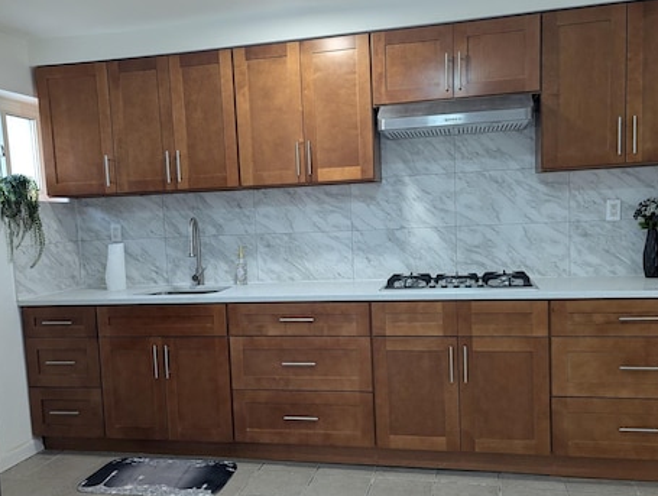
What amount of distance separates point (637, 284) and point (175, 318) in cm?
227

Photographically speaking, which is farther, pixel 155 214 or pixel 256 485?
pixel 155 214

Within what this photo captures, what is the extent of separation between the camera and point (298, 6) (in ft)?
10.0

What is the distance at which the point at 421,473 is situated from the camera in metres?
2.89

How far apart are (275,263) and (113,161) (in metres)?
1.09

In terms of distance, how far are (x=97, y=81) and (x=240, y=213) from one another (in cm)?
107

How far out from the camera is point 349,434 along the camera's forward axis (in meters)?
2.95

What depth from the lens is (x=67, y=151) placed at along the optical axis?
340 centimetres

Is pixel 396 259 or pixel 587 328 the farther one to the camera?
pixel 396 259

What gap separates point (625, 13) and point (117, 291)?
3.00m

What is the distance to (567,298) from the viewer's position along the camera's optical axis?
2.69m

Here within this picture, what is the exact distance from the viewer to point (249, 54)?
10.4ft

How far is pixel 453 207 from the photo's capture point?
3.32 m

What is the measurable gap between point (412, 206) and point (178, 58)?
1510 millimetres

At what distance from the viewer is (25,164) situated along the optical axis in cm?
358

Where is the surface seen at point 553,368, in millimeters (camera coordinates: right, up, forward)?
(1022, -549, 2729)

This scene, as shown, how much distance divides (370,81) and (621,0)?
3.88 feet

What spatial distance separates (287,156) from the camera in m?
3.16

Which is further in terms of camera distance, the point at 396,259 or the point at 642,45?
the point at 396,259

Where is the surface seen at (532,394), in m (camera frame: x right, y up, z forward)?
(0.94, -0.68, 2.76)

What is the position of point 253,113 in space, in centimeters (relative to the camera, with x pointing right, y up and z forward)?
(-40, 71, 319)
